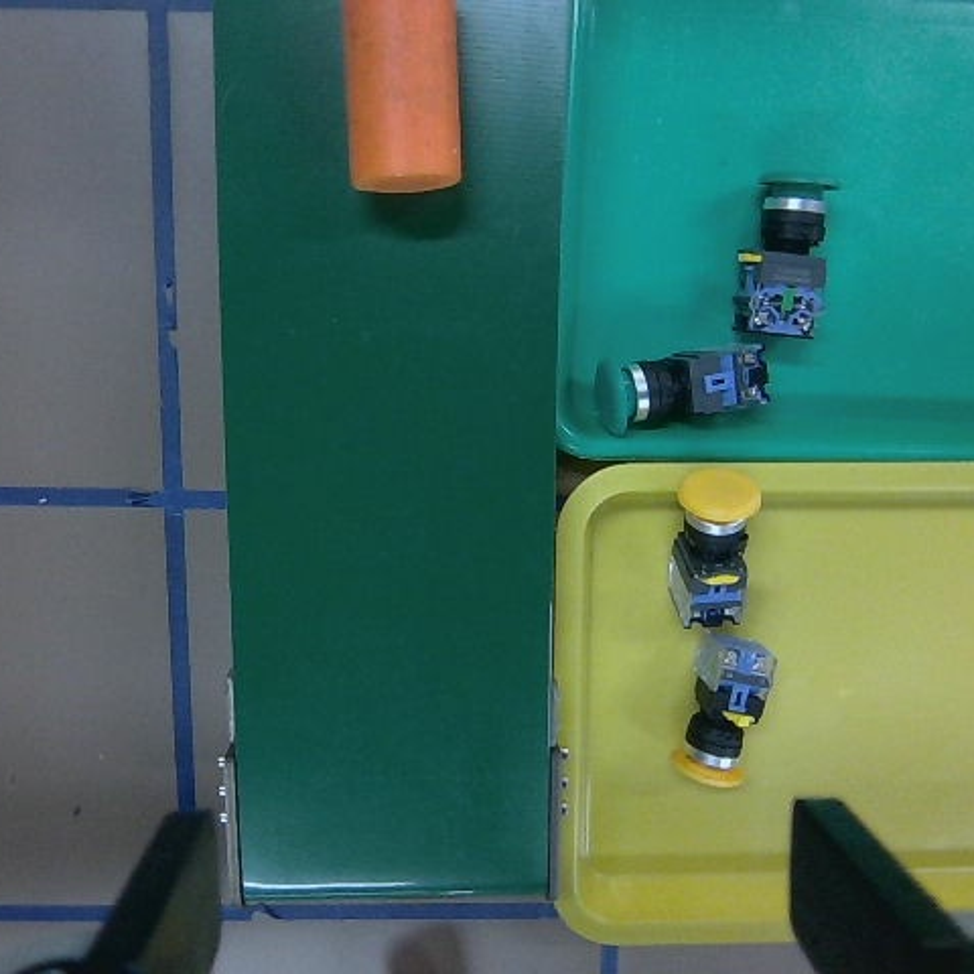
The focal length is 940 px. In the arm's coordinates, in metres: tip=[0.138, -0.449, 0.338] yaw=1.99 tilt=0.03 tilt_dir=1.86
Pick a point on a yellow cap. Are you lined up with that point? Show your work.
Yellow cap: pixel (719, 496)
Going straight down, the gripper lands at: (436, 545)
Offset right in the image ≈ 0.136 m
Offset up in the image ≈ 0.017 m
Image right, in the arm's axes = (cos(yaw), sin(yaw)) = (cos(1.99), sin(1.99)) = (-0.407, 0.913)
Image up, in the arm's axes = (-sin(yaw), cos(yaw)) = (-0.913, -0.407)
Move = offset right × image right + offset up × image up = 0.136 × (-0.407, 0.913) + 0.017 × (-0.913, -0.407) = (-0.071, 0.117) m
Goal = tip + move = (0.138, -0.449) + (-0.071, 0.117) = (0.067, -0.332) m
Length of the move = √((-0.071)² + 0.117²) = 0.137 m
Lined up (within 0.02 m)? 0.137 ≥ 0.02, so no
